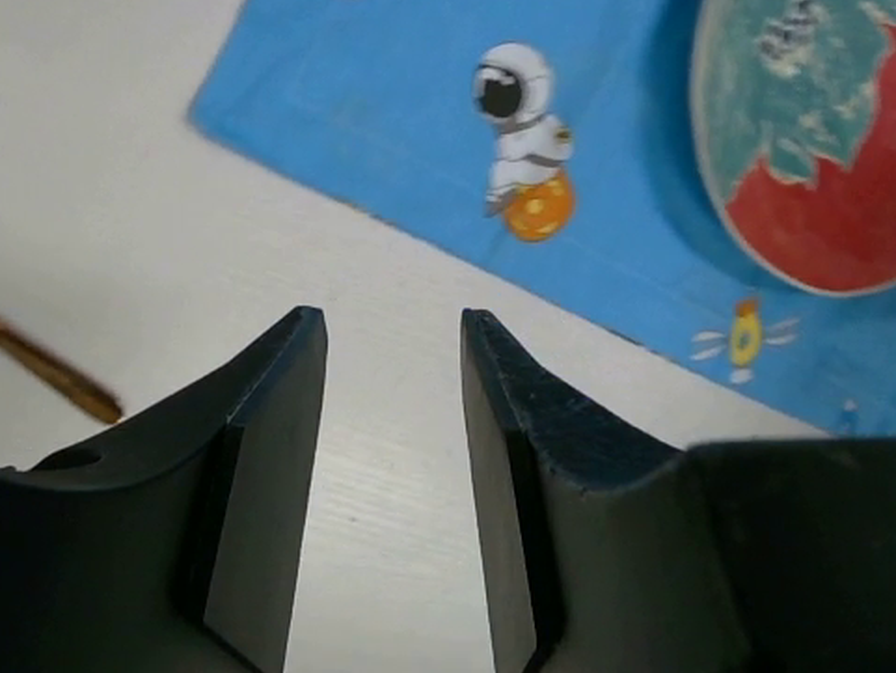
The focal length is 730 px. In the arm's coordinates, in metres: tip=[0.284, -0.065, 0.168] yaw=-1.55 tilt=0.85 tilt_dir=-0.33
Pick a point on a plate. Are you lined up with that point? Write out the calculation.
Plate: pixel (848, 107)
Spot straight below the gripper: (267, 250)
Offset right in the picture ≈ 0.285 m
Offset up in the picture ≈ 0.059 m
Picture right, in the arm's axes = (cos(yaw), sin(yaw)) = (cos(-1.55), sin(-1.55)) = (0.021, -1.000)
Picture up, in the arm's axes = (-sin(yaw), cos(yaw)) = (1.000, 0.021)
Move = offset right · picture right + offset up · picture up = 0.285 · (0.021, -1.000) + 0.059 · (1.000, 0.021) = (0.065, -0.284) m
Goal = tip + move = (0.284, -0.065) + (0.065, -0.284) = (0.349, -0.349) m
Length of the move = √(0.065² + (-0.284)²) = 0.291 m
Lined up (within 0.02 m)? 0.291 ≥ 0.02, so no
